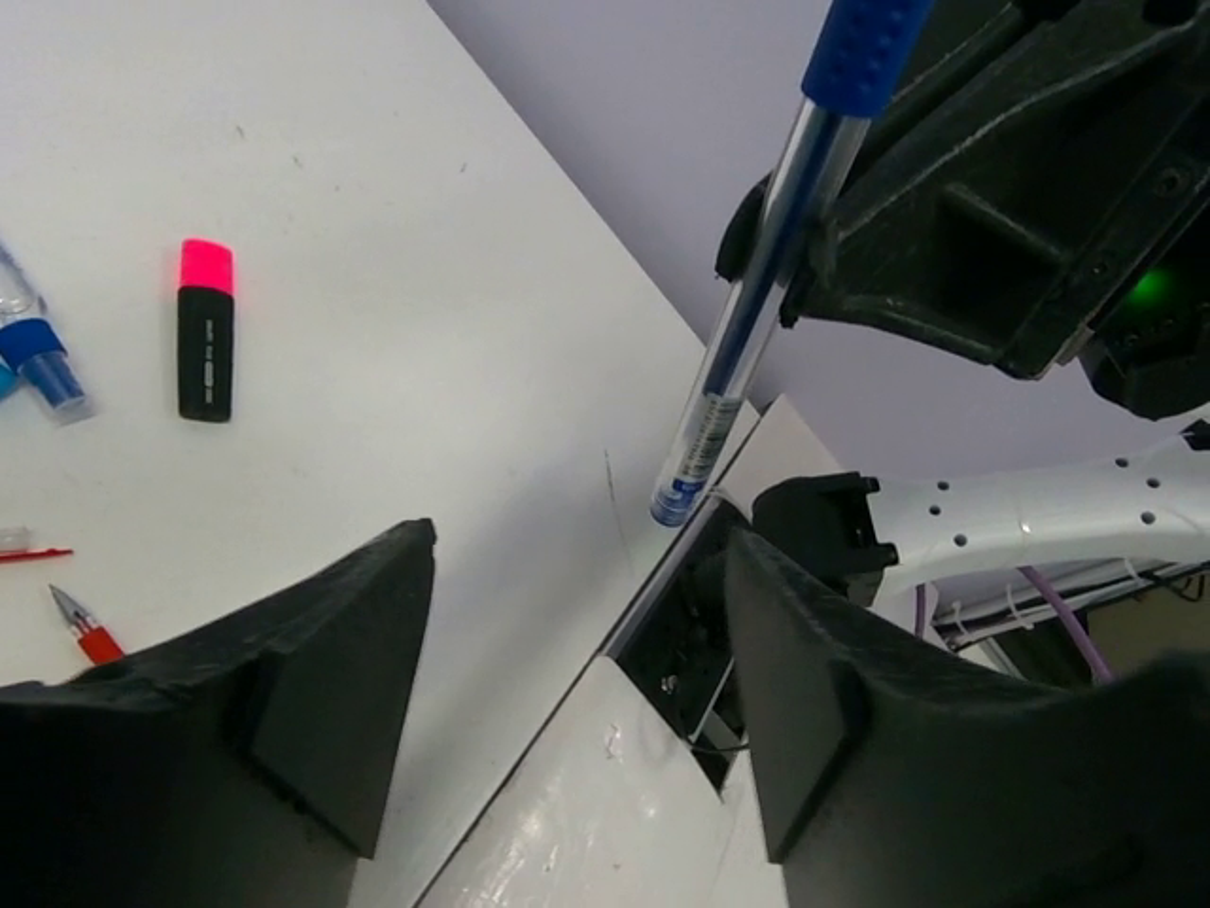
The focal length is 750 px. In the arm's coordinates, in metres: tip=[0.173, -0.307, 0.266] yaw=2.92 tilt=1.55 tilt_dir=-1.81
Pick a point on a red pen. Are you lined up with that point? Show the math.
Red pen: at (89, 632)
Spot straight below the gripper: (574, 543)
Offset right in the picture ~ -0.065 m
Offset up in the picture ~ 0.048 m (measured in the arm's xy plane; from this camera angle, the point appears below the landing spot)
Picture right, in the arm's axes = (cos(yaw), sin(yaw)) = (cos(2.92), sin(2.92)) = (-0.976, 0.220)
Picture up, in the arm's axes = (-sin(yaw), cos(yaw)) = (-0.220, -0.976)
Move = offset right * picture right + offset up * picture up = -0.065 * (-0.976, 0.220) + 0.048 * (-0.220, -0.976) = (0.053, -0.061) m
New position = tip + move = (0.173, -0.307) + (0.053, -0.061) = (0.226, -0.368) m
Distance to move = sqrt(0.053**2 + (-0.061)**2) = 0.081 m
Lined up (within 0.02 m)? 0.081 >= 0.02, so no
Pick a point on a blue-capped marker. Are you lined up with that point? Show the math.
Blue-capped marker: at (866, 38)
Spot straight below the gripper: (574, 543)
Offset right in the picture ~ -0.030 m (measured in the arm's xy plane; from this camera angle, the point appears right of the landing spot)
Offset up in the picture ~ 0.011 m
Picture right, in the arm's axes = (cos(yaw), sin(yaw)) = (cos(2.92), sin(2.92)) = (-0.976, 0.220)
Picture up, in the arm's axes = (-sin(yaw), cos(yaw)) = (-0.220, -0.976)
Move = offset right * picture right + offset up * picture up = -0.030 * (-0.976, 0.220) + 0.011 * (-0.220, -0.976) = (0.027, -0.017) m
New position = tip + move = (0.173, -0.307) + (0.027, -0.017) = (0.200, -0.324) m
Distance to move = sqrt(0.027**2 + (-0.017)**2) = 0.032 m
Lined up (within 0.02 m)? 0.032 >= 0.02, so no
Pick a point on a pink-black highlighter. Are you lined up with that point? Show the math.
Pink-black highlighter: at (208, 263)
Spot straight below the gripper: (574, 543)
Offset right in the picture ~ -0.089 m
Offset up in the picture ~ 0.246 m
Picture right, in the arm's axes = (cos(yaw), sin(yaw)) = (cos(2.92), sin(2.92)) = (-0.976, 0.220)
Picture up, in the arm's axes = (-sin(yaw), cos(yaw)) = (-0.220, -0.976)
Move = offset right * picture right + offset up * picture up = -0.089 * (-0.976, 0.220) + 0.246 * (-0.220, -0.976) = (0.033, -0.260) m
New position = tip + move = (0.173, -0.307) + (0.033, -0.260) = (0.206, -0.567) m
Distance to move = sqrt(0.033**2 + (-0.260)**2) = 0.262 m
Lined up (within 0.02 m)? 0.262 >= 0.02, so no
